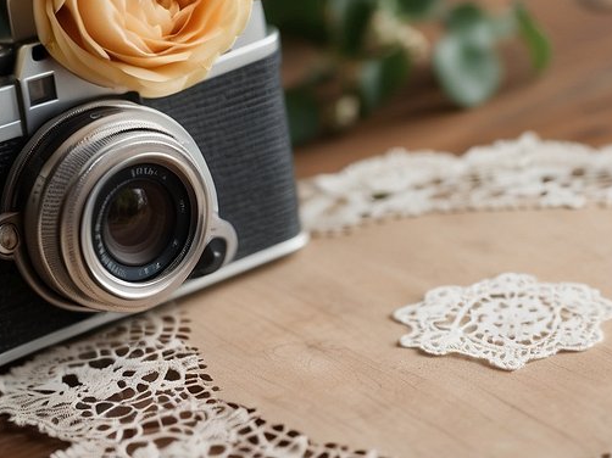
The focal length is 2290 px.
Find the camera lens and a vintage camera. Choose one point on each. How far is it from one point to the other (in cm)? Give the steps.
Camera lens: at (111, 206), depth ≈ 59.2 cm
Vintage camera: at (24, 204), depth ≈ 57.6 cm
Offset across the image ≈ 2.0 cm
Depth offset = 59.2 - 57.6 = 1.6 cm
Straight-line distance = √(offset across the image² + depth offset²) = √(2.0² + 1.6²) = 2.6 cm
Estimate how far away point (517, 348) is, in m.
0.592
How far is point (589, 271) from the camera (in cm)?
63.3
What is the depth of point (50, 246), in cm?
57.8
